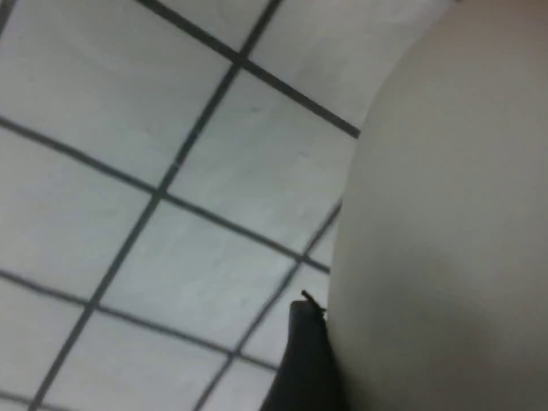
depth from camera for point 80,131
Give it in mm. Around 126 millimeters.
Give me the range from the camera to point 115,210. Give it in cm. Approximately 13.8 centimeters.
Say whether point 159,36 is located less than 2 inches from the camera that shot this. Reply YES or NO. NO.
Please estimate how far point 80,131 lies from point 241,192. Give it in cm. About 4.6 centimeters, straight-line.
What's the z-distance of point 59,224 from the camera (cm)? I'd say 13.6 centimeters.
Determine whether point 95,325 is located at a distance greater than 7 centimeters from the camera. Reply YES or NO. YES.
